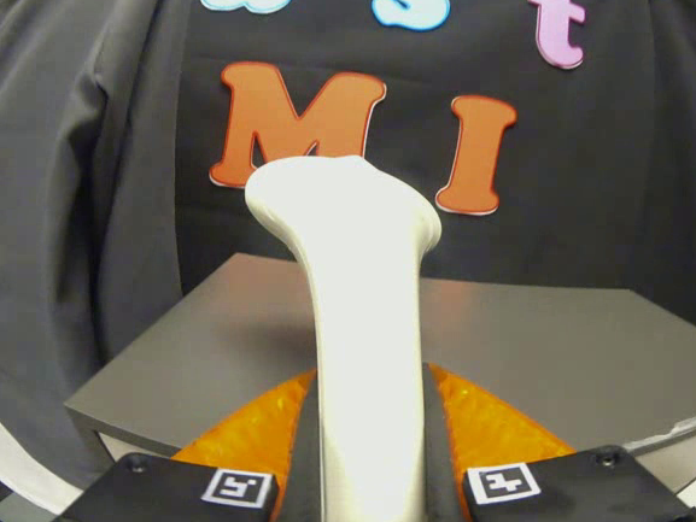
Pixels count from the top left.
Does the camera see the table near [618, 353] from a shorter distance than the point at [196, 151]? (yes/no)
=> yes
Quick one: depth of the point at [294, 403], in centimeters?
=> ~12.1 cm
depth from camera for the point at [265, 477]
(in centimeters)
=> ~7.4 cm
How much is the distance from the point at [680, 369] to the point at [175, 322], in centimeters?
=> ~41.5 cm
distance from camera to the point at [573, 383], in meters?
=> ~0.239 m
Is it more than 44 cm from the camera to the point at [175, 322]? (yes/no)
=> no
